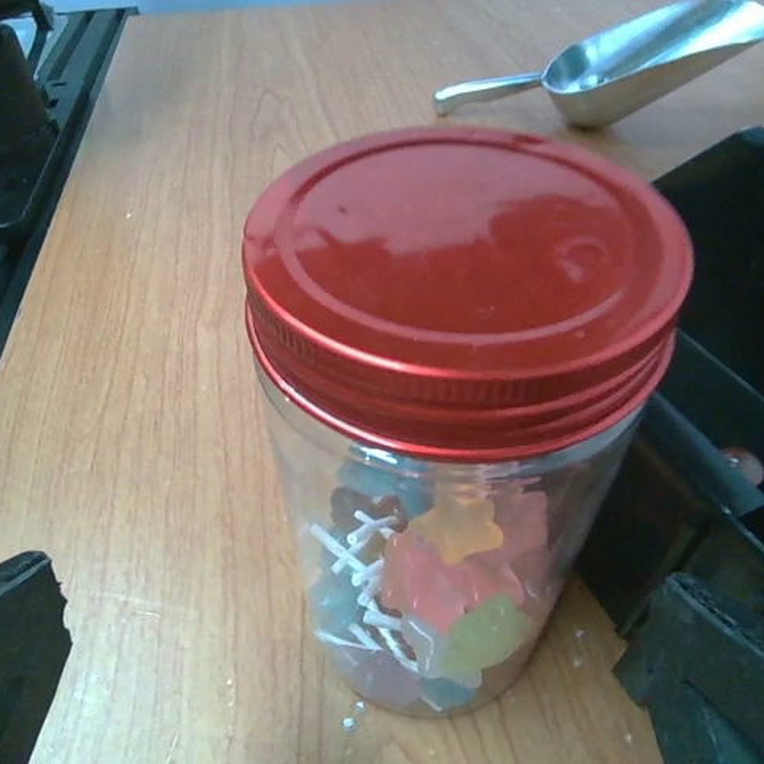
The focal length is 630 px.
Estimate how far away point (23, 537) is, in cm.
19.4
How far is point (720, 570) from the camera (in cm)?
10.9
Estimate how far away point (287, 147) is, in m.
0.372
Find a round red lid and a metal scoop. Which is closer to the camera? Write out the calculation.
Round red lid: pixel (465, 290), depth ≈ 8.0 cm
Metal scoop: pixel (634, 62), depth ≈ 34.7 cm
Depths: 8.0 < 34.7
Closer: round red lid
